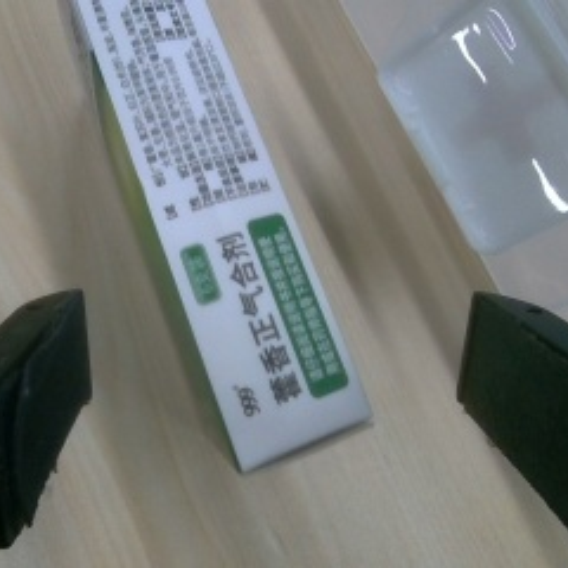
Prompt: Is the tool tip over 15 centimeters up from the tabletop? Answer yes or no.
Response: no

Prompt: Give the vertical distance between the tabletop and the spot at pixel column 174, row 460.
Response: 0.0 centimeters

